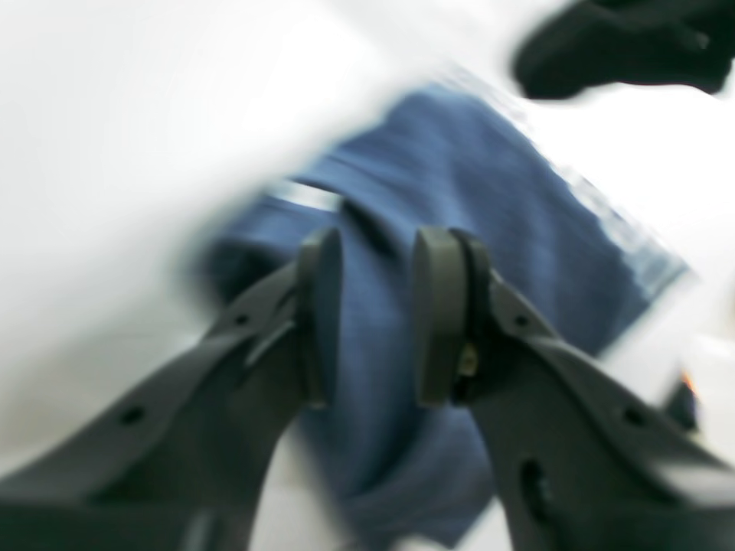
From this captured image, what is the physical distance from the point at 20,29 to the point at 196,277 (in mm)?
144

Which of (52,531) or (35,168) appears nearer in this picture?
(52,531)

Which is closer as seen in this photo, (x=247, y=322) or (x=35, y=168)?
(x=247, y=322)

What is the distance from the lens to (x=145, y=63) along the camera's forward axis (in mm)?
215

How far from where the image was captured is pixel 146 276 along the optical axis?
0.193 meters

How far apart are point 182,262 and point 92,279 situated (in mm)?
37

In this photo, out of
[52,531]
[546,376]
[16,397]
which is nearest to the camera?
[52,531]

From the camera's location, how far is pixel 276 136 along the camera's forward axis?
22.4cm

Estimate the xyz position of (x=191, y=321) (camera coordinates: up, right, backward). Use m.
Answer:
(-0.021, -0.080, -0.195)

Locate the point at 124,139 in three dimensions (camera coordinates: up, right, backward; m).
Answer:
(0.065, -0.116, -0.204)

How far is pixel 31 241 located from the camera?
18.6 cm

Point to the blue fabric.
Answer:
(458, 184)

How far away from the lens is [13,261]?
0.182m

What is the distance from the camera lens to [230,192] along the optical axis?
21.1 centimetres

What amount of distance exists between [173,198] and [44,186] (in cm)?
5.3

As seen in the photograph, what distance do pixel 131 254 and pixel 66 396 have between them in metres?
0.065

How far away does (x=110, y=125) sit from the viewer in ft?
0.670

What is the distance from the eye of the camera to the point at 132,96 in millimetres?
210
